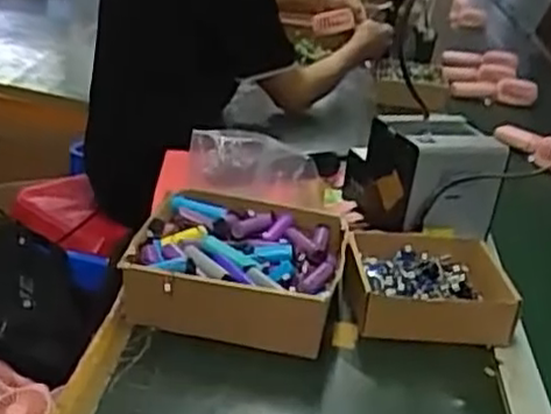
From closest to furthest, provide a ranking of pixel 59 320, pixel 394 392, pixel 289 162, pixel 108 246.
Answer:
pixel 394 392 < pixel 289 162 < pixel 59 320 < pixel 108 246

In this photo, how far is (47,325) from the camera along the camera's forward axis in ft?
3.560

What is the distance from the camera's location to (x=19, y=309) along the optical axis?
1.087 meters

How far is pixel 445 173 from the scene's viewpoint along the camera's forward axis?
914 mm

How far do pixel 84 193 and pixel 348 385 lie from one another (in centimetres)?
87.4

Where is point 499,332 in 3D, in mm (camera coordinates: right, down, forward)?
(226, 127, 783)

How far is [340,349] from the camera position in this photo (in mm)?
759

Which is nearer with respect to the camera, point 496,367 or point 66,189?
point 496,367

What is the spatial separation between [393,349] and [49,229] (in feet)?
2.699

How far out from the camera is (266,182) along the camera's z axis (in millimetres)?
986

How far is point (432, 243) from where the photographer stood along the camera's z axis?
90.5 cm

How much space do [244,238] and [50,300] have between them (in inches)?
16.19

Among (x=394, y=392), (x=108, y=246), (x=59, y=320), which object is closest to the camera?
(x=394, y=392)

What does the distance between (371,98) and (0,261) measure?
839 millimetres

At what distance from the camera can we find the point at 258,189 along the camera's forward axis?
3.294ft

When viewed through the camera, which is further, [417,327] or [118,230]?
[118,230]

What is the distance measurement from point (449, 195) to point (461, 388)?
0.268m

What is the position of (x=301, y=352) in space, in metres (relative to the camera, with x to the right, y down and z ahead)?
(0.025, 0.141, 0.743)

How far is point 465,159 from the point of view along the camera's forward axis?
0.906 meters

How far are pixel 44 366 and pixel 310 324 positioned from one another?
49.9cm

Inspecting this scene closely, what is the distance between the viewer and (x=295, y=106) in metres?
1.462

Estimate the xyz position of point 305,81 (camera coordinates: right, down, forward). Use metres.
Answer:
(0.054, -0.224, 1.410)

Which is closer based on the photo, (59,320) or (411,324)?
(411,324)
